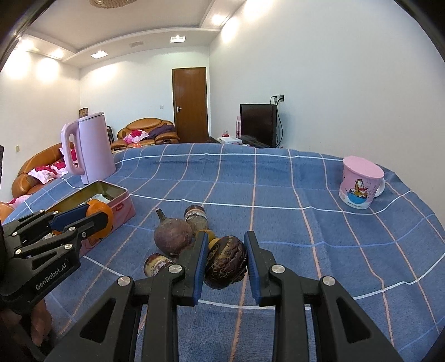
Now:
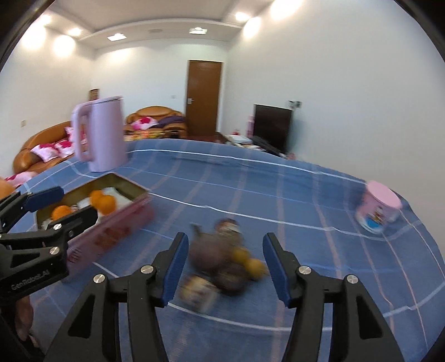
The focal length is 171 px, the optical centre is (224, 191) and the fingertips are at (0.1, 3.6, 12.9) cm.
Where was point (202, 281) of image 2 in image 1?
[163, 258]
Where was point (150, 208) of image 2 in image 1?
[130, 206]
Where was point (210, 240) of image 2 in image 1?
[172, 223]
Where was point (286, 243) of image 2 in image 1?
[258, 225]
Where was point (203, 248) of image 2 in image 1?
[165, 230]
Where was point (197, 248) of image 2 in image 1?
[160, 231]
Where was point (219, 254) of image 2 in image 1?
[181, 235]
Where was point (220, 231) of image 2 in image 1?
[187, 217]
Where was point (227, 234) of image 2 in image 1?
[192, 218]
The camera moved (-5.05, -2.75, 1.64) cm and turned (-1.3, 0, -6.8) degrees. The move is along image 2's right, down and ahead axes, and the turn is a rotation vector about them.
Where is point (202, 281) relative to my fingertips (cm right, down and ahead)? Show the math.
In image 1: (163, 258)
Lens distortion: too large to triangulate
Depth ≈ 14.9 cm
Right of the camera ≈ -2.1 cm
Down from the camera ≈ 8.7 cm
From the fingertips = (right, down, depth) - fingertips = (-2.1, 8.7, 14.9) - (0.1, 3.6, 12.9) = (-2.2, 5.1, 2.0) cm
Between the fingers? no
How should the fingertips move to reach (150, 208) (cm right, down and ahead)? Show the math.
In image 1: (130, 206)
Lens distortion: too large to triangulate
Depth ≈ 25.0 cm
Right of the camera ≈ -11.6 cm
Down from the camera ≈ 2.7 cm
From the fingertips = (right, down, depth) - fingertips = (-11.6, 2.7, 25.0) - (0.1, 3.6, 12.9) = (-11.7, -0.9, 12.1) cm
Between the fingers? no
